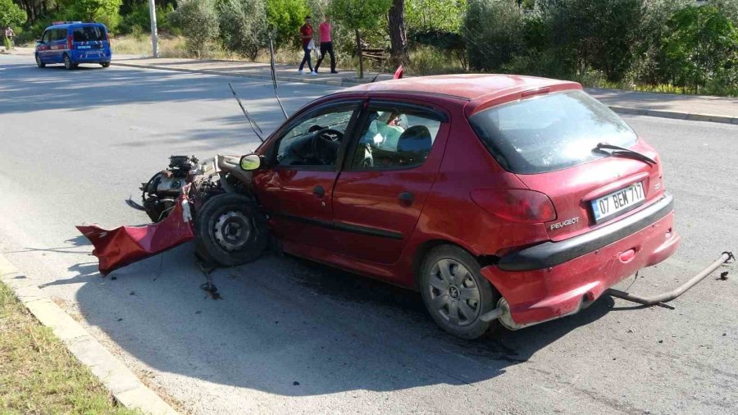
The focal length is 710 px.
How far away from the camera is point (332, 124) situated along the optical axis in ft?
18.5

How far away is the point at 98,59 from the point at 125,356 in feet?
97.5

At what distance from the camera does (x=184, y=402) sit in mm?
4016

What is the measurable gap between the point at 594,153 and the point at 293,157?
2386 mm

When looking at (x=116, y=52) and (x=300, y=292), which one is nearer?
(x=300, y=292)

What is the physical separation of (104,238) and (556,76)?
15.4 m

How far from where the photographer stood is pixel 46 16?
76.2 m

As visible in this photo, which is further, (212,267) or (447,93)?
(212,267)

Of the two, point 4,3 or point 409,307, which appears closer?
point 409,307

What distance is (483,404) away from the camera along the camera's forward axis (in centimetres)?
385

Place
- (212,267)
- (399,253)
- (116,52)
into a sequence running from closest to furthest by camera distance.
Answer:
(399,253)
(212,267)
(116,52)

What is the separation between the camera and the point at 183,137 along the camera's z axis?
12.5m

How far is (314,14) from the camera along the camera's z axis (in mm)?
30391

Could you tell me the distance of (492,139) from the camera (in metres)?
4.33

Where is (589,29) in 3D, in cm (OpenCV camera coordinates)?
(587, -473, 1895)

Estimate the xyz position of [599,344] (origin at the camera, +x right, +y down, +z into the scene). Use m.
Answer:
(1.42, 0.84, 4.42)

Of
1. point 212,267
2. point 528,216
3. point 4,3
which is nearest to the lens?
point 528,216

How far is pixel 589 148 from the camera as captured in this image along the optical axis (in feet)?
14.9

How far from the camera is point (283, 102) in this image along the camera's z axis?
54.3ft

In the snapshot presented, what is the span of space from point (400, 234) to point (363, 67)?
21.3 m

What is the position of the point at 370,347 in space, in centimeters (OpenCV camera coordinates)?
(1, 90, 459)

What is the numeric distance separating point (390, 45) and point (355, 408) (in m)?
24.2

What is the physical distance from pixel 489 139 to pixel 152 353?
2.56 meters
